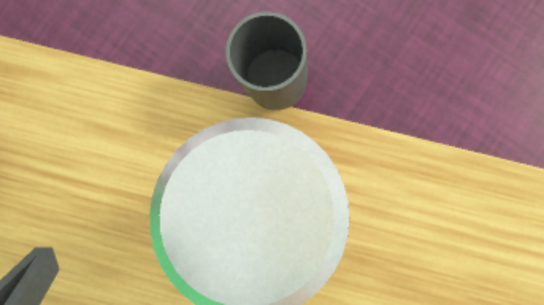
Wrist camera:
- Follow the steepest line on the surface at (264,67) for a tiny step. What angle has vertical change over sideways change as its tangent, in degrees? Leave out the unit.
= 0
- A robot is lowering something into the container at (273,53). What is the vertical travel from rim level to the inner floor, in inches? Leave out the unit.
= 1.8
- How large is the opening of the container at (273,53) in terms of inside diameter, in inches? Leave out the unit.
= 1.2
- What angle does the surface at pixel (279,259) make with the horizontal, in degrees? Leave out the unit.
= 0
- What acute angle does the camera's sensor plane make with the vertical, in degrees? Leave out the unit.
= 82
